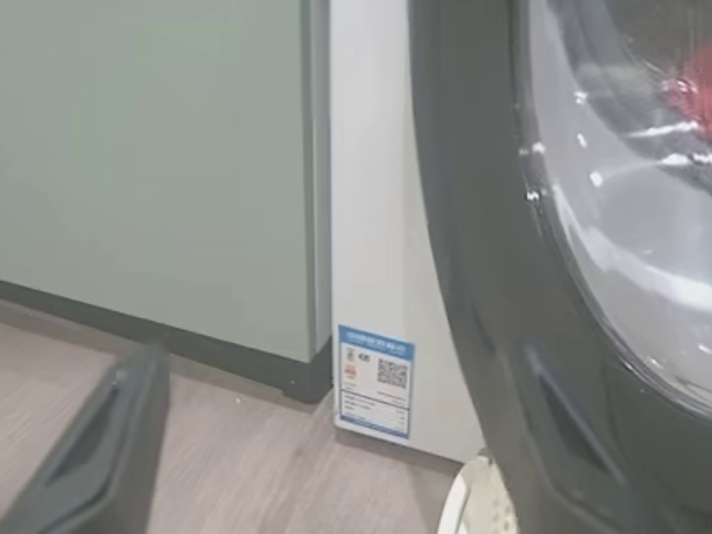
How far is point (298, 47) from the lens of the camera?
606mm

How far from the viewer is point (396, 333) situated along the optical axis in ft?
2.264

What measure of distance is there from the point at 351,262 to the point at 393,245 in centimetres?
4.4

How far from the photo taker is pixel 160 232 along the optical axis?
2.477 ft

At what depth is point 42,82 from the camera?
0.723 meters

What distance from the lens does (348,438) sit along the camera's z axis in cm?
81.6

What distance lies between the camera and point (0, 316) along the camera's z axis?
100.2cm

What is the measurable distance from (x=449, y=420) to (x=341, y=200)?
0.222 m

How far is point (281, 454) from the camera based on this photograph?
2.620 ft

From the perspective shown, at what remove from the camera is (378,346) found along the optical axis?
2.319 feet

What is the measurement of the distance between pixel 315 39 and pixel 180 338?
0.393 meters

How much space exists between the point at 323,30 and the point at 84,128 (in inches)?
10.18

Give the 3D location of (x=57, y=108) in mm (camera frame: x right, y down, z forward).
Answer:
(-263, -140, 730)

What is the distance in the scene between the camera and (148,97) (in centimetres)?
68.3

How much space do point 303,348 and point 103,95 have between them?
0.926ft

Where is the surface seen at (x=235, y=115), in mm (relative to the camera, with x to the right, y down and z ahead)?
(-95, -120, 658)

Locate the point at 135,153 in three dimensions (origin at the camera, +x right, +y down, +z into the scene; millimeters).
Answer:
(-192, -99, 720)
